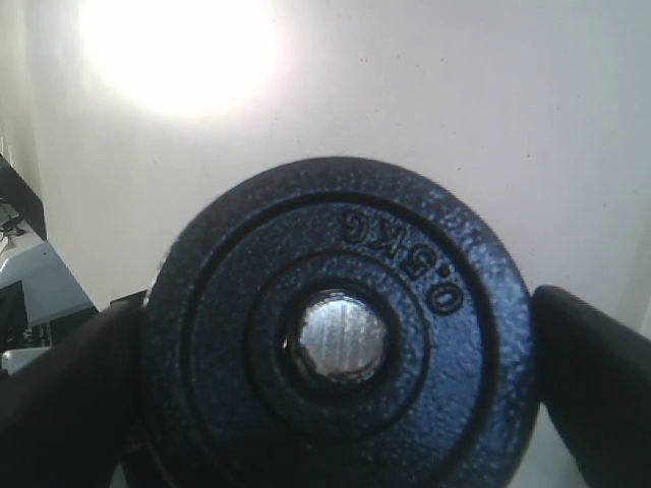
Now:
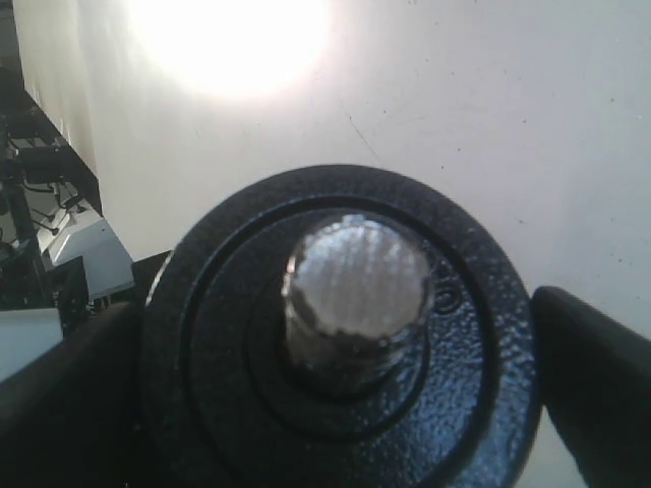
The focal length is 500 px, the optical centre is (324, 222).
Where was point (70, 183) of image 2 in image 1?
[10, 205]
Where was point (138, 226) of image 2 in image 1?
[88, 250]
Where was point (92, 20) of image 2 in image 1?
[41, 43]
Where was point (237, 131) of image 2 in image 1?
[198, 160]
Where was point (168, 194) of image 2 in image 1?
[123, 219]
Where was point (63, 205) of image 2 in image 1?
[1, 228]
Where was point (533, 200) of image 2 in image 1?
hidden
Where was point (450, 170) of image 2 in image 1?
hidden
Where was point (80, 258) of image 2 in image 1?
[19, 283]
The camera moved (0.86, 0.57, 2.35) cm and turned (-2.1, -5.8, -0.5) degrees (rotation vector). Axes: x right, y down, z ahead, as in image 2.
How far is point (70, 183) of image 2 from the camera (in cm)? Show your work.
Same point in image 1: (10, 205)
Lens distortion: small
Without the rotation = (10, 205) rotated by (2.1, 5.8, 0.5) degrees = (76, 186)
Parallax in x = 76 - 70 = 6 px, too small to triangulate
Estimated depth ≈ 143.0 cm
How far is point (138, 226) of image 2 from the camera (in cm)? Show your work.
Same point in image 1: (88, 250)
Lens distortion: small
Without the rotation = (88, 250) rotated by (2.1, 5.8, 0.5) degrees = (147, 229)
Parallax in x = 147 - 138 = 9 px, too small to triangulate
Estimated depth ≈ 79.7 cm
